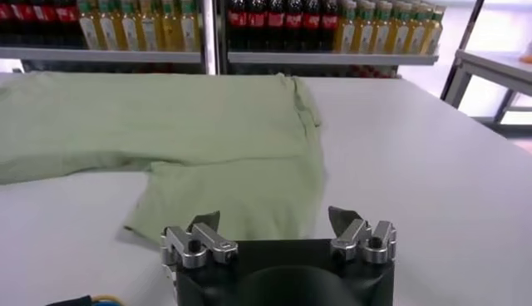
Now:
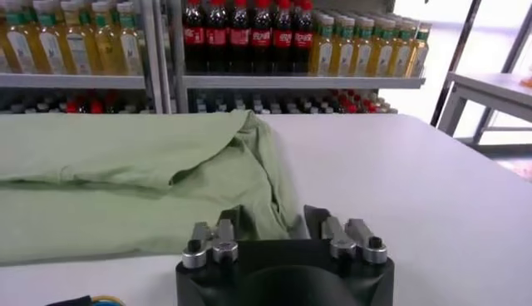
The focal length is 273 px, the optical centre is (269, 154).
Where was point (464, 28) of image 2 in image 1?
[475, 7]
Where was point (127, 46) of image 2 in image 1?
[186, 28]
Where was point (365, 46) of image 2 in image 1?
[383, 27]
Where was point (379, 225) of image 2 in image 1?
[364, 128]
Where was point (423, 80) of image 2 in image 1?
[436, 57]
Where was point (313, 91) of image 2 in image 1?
[337, 67]
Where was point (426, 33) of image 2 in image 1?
[441, 15]
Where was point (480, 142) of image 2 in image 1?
[503, 121]
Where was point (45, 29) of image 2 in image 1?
[126, 15]
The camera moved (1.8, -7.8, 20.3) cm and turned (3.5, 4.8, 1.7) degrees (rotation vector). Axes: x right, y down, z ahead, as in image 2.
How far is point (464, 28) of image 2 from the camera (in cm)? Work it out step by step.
Match in image 1: (475, 7)
Lens distortion: small
Without the rotation = (475, 7) rotated by (-3.5, -4.8, -1.7) degrees = (432, 30)
Disparity in x = 432 − 464 = -32 px
Pixels from centre = 432 − 269 = 163 px
Depth = (focal length × move right − pixels from centre × move ahead) ÷ disparity = (273 × 1.8 − 163 × 20.3) ÷ (-32) = (491.4 − 3308.9) ÷ (-32) = -2817.5 ÷ (-32) = 88.0 cm
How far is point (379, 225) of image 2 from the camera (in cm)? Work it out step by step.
Match in image 1: (364, 128)
Lens distortion: small
Without the rotation = (364, 128) rotated by (-3.5, -4.8, -1.7) degrees = (338, 143)
Disparity in y = 143 − 225 = -82 px
Pixels from centre = 143 − 154 = -11 px
Depth = (focal length × move down − pixels from centre × move ahead) ÷ disparity = (273 × (-7.8) − (-11) × 20.3) ÷ (-82) = (-2129.4 − (-223.3)) ÷ (-82) = -1906.1 ÷ (-82) = 23.2 cm
